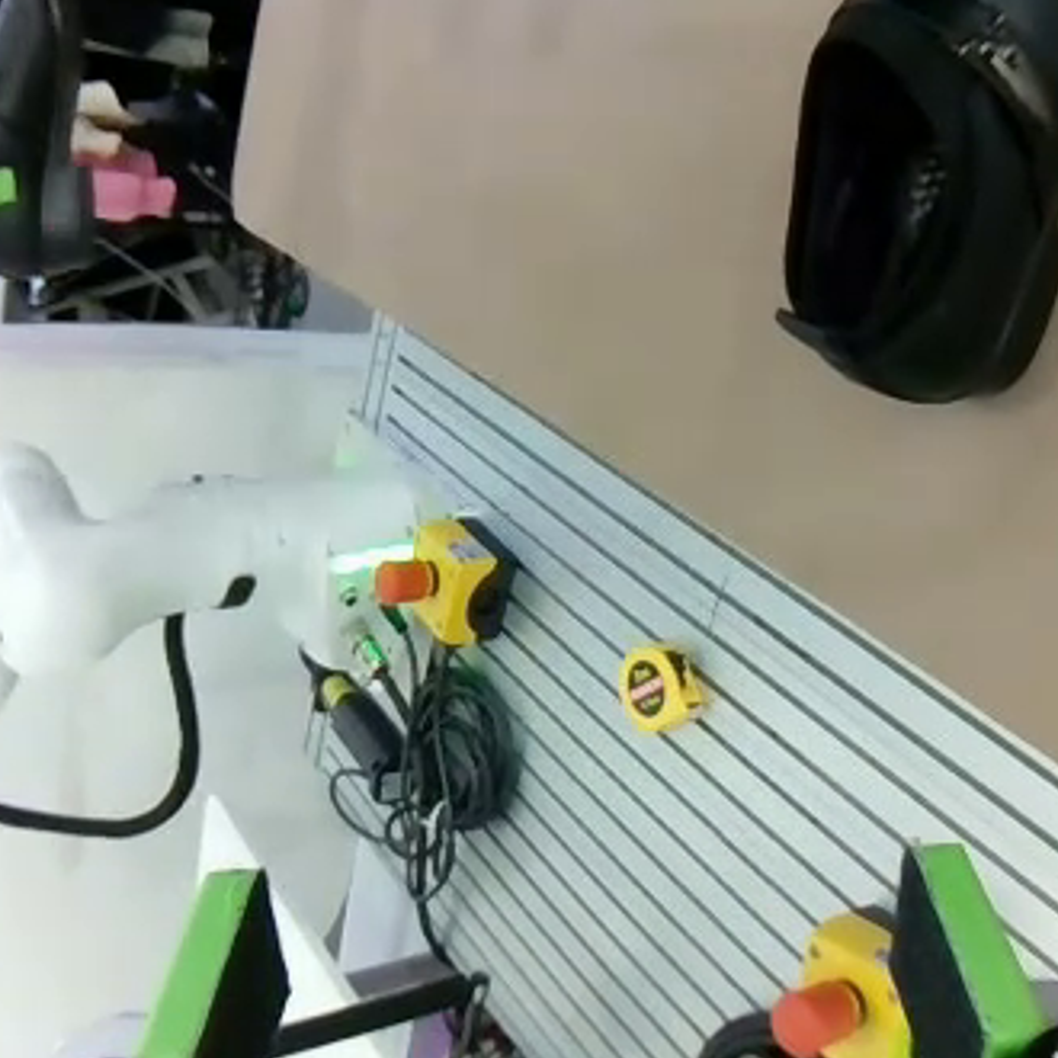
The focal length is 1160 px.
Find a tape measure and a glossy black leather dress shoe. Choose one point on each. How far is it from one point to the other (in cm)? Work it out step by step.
Tape measure: pixel (655, 684), depth ~ 78.5 cm
Glossy black leather dress shoe: pixel (30, 213), depth ~ 71.9 cm
Offset across the image ~ 53.7 cm
Depth offset = 78.5 - 71.9 = 6.6 cm
Total distance = sqrt(offset across the image**2 + depth offset**2) = sqrt(53.7**2 + 6.6**2) = 54.1 cm
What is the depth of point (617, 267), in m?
0.61
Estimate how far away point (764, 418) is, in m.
0.53
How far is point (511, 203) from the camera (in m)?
0.68
